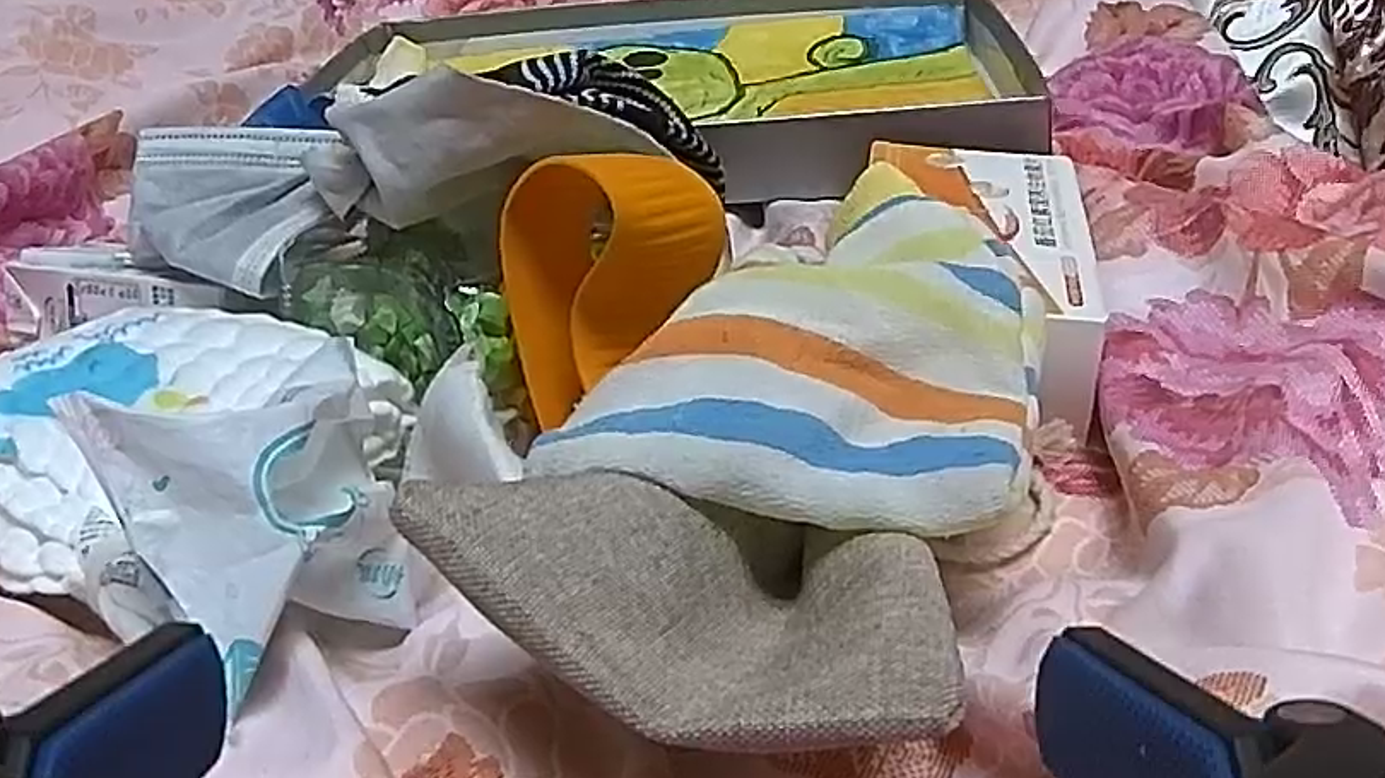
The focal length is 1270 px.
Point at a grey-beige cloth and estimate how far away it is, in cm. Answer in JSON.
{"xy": [717, 599], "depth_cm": 24.4}
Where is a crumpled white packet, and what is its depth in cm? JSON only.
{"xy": [240, 512], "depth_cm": 24.9}
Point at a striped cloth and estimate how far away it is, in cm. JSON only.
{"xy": [836, 377], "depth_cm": 28.0}
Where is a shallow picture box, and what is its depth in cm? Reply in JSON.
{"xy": [787, 67], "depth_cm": 66.8}
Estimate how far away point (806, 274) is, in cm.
29.2
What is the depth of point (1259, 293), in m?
0.35
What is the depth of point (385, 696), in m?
0.25
